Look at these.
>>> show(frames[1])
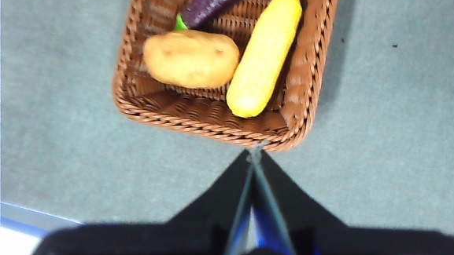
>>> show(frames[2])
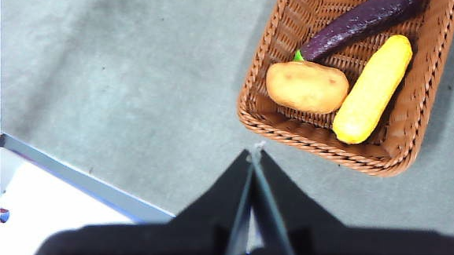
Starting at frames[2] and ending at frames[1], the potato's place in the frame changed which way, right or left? Left
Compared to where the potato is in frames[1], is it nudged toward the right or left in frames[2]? Right
